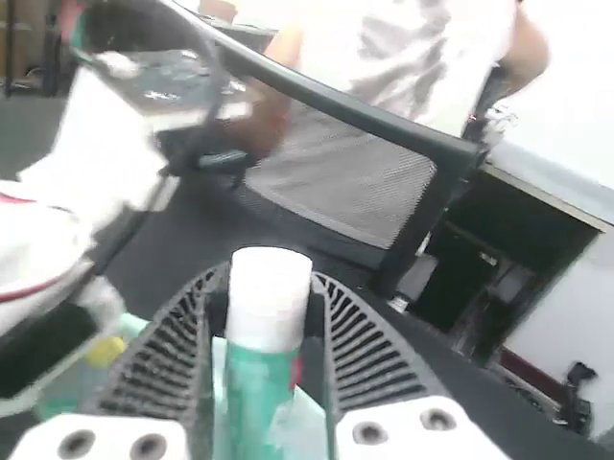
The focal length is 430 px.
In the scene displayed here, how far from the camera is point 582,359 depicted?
1553 millimetres

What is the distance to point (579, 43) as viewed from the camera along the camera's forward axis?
159.8cm

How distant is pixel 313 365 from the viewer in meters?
0.379

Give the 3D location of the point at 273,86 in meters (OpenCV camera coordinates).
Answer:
(-0.036, -0.179, 0.567)

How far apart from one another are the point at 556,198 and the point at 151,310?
1.512 meters

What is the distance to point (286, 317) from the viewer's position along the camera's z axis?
0.118 m

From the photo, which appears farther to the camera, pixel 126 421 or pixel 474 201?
pixel 474 201

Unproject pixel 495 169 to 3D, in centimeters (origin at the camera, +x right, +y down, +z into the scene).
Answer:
(69.3, -19.8, 156.5)

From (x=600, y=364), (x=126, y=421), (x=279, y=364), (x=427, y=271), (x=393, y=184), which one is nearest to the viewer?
(x=126, y=421)

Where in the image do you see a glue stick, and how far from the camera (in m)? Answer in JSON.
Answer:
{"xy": [267, 316], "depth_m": 0.116}

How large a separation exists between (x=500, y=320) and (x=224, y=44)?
1629 mm

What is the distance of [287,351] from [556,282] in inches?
69.52

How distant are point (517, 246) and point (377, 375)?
1772 mm

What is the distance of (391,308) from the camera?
1.614 feet

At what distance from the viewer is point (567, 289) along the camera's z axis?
1589mm

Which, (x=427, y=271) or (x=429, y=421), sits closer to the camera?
(x=429, y=421)

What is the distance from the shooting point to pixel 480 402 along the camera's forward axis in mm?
412

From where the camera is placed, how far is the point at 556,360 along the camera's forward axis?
162.2cm
